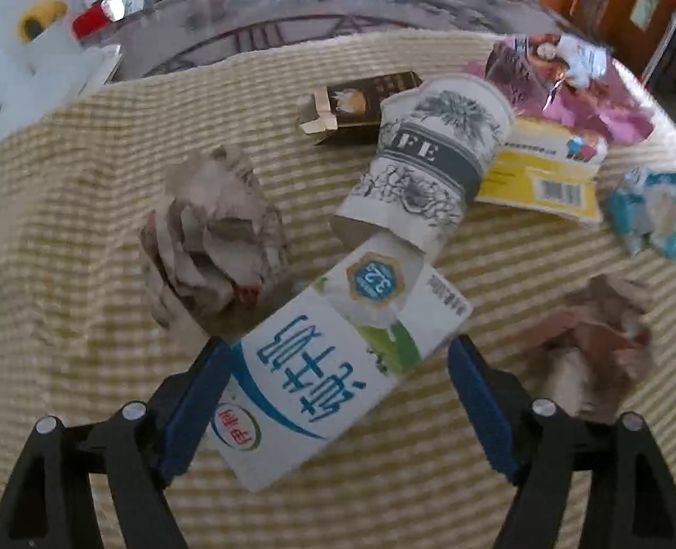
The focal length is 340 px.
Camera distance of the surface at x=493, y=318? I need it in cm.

14.6 cm.

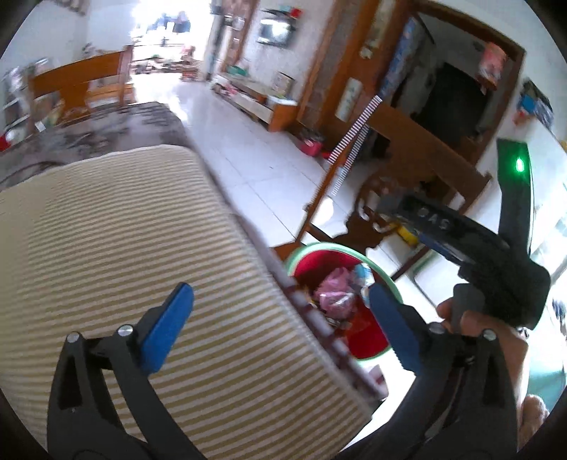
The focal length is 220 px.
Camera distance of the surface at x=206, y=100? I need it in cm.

281.7 cm.

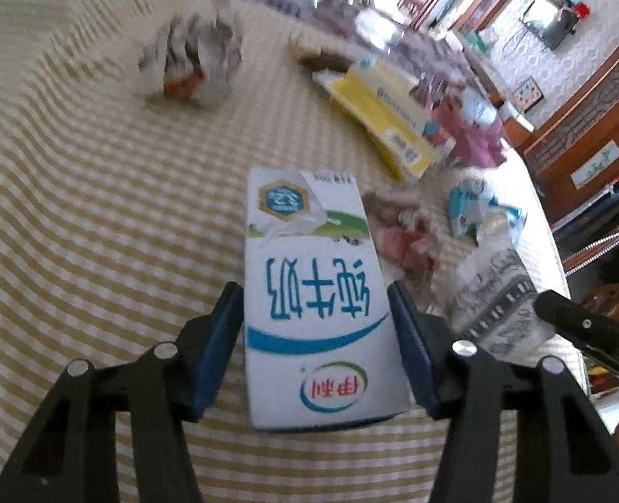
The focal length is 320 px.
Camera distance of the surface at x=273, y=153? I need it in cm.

21.1 cm.

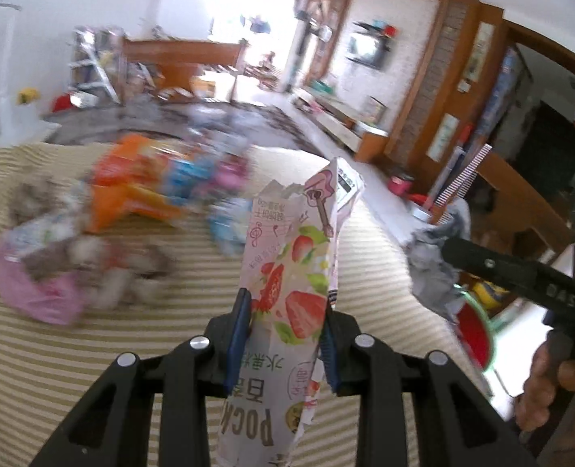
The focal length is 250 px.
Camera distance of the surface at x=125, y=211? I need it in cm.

19.8 cm.

